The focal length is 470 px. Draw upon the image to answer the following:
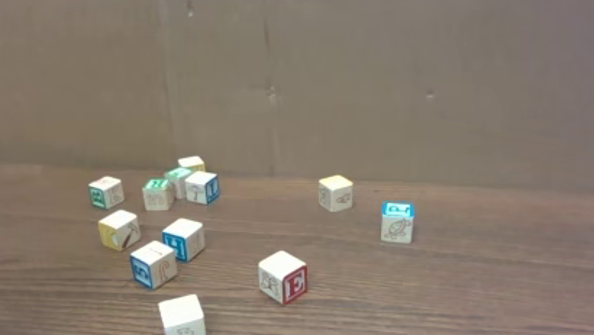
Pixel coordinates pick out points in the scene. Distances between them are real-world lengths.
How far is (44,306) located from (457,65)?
50.6 centimetres

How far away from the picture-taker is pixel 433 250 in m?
0.479

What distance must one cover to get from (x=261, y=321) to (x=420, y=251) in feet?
0.600

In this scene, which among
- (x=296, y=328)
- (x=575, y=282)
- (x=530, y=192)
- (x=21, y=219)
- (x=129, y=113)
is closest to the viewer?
(x=296, y=328)

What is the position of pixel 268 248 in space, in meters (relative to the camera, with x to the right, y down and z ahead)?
(-0.030, 0.084, 0.484)

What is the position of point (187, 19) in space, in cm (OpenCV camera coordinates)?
(-14.2, -19.1, 60.4)

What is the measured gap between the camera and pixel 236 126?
2.127 feet

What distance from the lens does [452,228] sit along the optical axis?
1.700 feet

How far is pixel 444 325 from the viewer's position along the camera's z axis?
377 millimetres

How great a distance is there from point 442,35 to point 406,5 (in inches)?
2.10

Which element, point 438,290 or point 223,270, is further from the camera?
point 223,270

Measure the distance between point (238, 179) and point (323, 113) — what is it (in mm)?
147

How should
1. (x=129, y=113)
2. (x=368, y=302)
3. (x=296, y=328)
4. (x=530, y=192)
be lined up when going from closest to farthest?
(x=296, y=328), (x=368, y=302), (x=530, y=192), (x=129, y=113)

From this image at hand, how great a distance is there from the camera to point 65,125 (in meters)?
0.713

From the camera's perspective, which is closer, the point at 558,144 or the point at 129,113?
the point at 558,144

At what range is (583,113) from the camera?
0.565 meters

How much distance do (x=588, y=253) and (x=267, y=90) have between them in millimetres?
389

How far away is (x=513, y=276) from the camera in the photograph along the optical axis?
0.437 metres

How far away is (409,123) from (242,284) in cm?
30.3

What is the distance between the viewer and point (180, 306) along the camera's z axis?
352 millimetres

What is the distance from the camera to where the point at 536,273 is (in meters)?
0.442

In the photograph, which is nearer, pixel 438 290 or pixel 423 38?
pixel 438 290

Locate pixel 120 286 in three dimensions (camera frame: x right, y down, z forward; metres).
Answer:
(-0.167, 0.113, 0.424)
